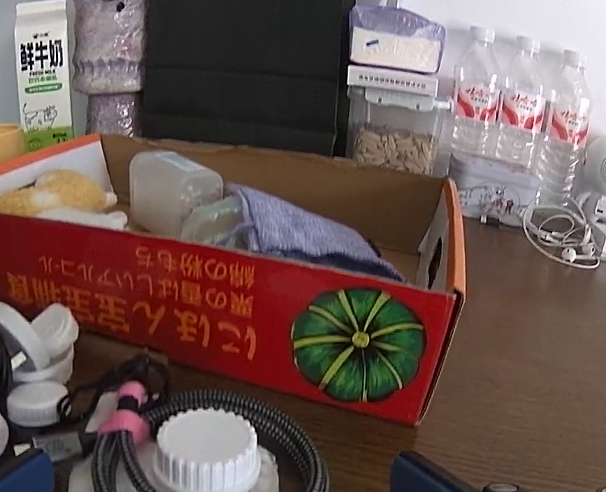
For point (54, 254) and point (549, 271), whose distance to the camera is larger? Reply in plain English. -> Point (549, 271), by depth.
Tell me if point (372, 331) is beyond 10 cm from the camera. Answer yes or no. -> yes
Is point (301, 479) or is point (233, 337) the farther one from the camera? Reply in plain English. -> Point (233, 337) is farther.
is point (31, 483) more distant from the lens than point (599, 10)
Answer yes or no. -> no
